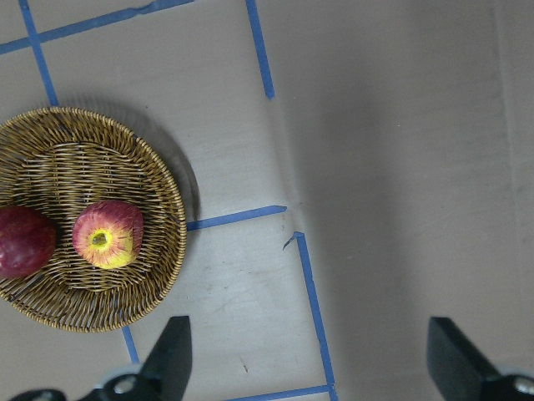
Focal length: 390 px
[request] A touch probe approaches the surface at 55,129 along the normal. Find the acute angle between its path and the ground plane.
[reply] 46°.
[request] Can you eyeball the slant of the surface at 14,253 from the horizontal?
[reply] 50°.
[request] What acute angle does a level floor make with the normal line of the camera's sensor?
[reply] 76°.
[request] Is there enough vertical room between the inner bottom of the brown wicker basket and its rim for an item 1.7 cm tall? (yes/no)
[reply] Yes.
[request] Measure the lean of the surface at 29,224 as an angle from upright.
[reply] 17°.
